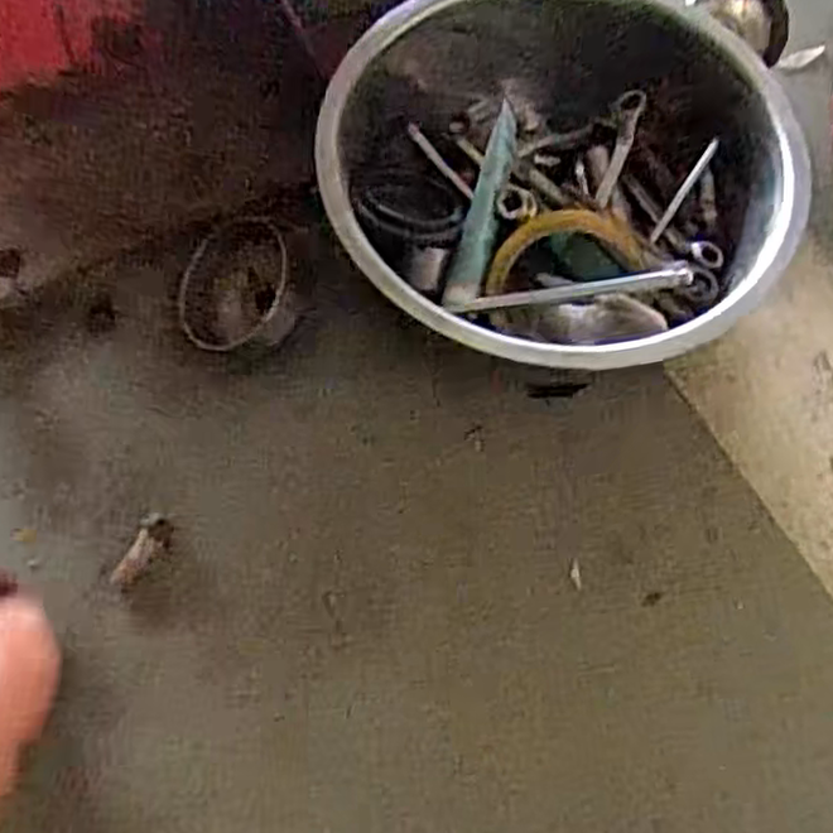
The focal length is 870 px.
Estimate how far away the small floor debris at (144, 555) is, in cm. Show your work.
Edge pixels: (165, 516), (122, 590)
Physical size across the line of sight ~ 4.9 cm
Size in the image = sqrt((165 - 122)**2 + (590 - 516)**2) = 86 px
Depth = focal length * physical size / size in the image = 870 * 4.9 / 86 = 49.6 cm
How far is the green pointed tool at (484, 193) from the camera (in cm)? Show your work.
Edge pixels: (510, 103), (454, 311)
Physical size across the line of sight ~ 12.6 cm
Size in the image = sqrt((510 - 454)**2 + (311 - 103)**2) = 215 px
Depth = focal length * physical size / size in the image = 870 * 12.6 / 215 = 51.0 cm
